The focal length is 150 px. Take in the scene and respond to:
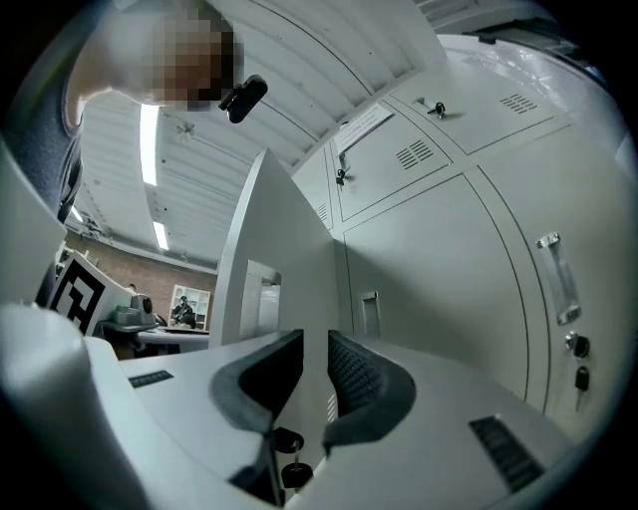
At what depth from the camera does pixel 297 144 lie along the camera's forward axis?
142.7 centimetres

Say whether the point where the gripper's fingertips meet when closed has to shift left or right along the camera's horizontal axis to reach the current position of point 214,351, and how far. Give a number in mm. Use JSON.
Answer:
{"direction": "left", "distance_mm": 45}

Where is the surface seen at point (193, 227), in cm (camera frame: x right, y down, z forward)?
(-250.3, -61.9, 256.1)

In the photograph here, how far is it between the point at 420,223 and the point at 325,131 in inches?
65.47

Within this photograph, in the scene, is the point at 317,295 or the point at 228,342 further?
the point at 317,295

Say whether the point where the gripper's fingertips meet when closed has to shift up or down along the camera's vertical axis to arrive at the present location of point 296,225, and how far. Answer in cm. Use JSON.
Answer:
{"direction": "up", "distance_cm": 9.4}

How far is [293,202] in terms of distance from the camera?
185mm

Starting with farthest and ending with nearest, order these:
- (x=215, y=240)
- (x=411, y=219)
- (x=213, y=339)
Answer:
(x=215, y=240) → (x=411, y=219) → (x=213, y=339)

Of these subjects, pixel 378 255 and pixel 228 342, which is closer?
pixel 228 342

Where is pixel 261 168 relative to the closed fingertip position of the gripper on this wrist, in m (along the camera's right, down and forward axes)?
(-0.050, -0.146, 0.033)

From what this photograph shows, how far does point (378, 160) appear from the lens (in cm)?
31.4

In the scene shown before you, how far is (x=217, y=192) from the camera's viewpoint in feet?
6.239

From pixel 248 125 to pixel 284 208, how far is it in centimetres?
175.0

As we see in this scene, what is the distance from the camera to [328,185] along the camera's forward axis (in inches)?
17.40

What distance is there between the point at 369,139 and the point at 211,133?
1789 mm

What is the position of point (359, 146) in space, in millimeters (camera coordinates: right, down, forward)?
(126, -328, 379)

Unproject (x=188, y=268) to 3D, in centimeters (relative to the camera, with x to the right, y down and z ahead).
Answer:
(-355.0, 29.6, 346.9)

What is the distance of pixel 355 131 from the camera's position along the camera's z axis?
0.409m

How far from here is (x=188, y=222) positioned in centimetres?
239.7

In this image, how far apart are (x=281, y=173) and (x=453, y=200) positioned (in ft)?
0.837

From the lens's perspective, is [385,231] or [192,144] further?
[192,144]

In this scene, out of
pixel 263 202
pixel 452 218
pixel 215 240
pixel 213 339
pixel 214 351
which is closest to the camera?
pixel 214 351

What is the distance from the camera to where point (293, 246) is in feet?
0.570

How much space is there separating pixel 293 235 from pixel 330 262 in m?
0.141

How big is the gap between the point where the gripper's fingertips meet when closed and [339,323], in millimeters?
200

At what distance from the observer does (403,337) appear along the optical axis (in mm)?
191

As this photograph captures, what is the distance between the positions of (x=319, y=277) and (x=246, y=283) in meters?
0.131
